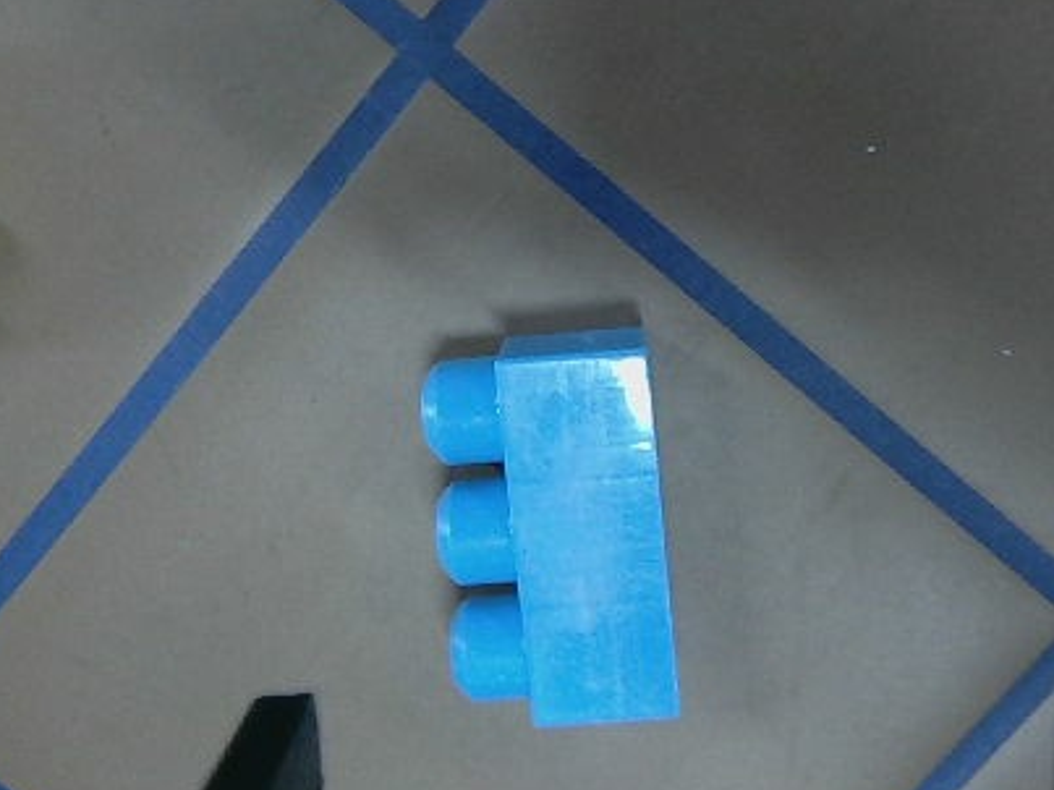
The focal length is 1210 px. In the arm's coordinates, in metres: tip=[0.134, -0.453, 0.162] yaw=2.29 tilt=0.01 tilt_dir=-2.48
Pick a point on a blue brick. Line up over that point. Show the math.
Blue brick: at (558, 524)
Where the gripper would land: (658, 463)
Gap right in the image ≈ -0.025 m
Gap up in the image ≈ -0.015 m
Image right, in the arm's axes = (cos(yaw), sin(yaw)) = (cos(2.29), sin(2.29)) = (-0.659, 0.752)
Image up, in the arm's axes = (-sin(yaw), cos(yaw)) = (-0.752, -0.659)
Move = gap right · image right + gap up · image up = -0.025 · (-0.659, 0.752) + (-0.015) · (-0.752, -0.659) = (0.028, -0.009) m
New position = tip + move = (0.134, -0.453) + (0.028, -0.009) = (0.162, -0.462) m
Distance to move = √(0.028² + (-0.009)²) = 0.029 m
Lined up before the move (within 0.02 m)? 0.029 ≥ 0.02, so no
